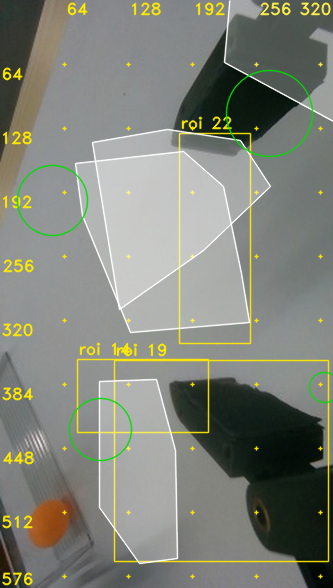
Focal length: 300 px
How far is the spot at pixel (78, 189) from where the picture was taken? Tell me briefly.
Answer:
Around 286 millimeters.
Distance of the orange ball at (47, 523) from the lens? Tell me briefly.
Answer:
307 millimeters or so.
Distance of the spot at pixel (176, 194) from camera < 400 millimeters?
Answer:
Yes
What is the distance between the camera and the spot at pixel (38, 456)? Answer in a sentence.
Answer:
It's 368 millimeters away.
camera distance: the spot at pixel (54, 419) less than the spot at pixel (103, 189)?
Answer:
No
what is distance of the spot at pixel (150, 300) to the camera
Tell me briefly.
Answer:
238 millimeters, roughly.
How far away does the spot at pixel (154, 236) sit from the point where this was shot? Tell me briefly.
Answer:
Looks like 232 millimeters.
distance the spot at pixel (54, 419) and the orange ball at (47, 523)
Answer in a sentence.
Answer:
They're about 99 millimeters apart.
